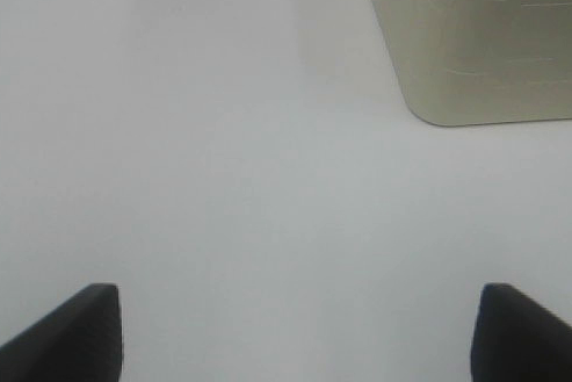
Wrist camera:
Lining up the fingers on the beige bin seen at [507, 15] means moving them 13.5 centimetres right and 3.6 centimetres up.
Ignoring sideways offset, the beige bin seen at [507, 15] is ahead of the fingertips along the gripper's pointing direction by 26.9 centimetres.
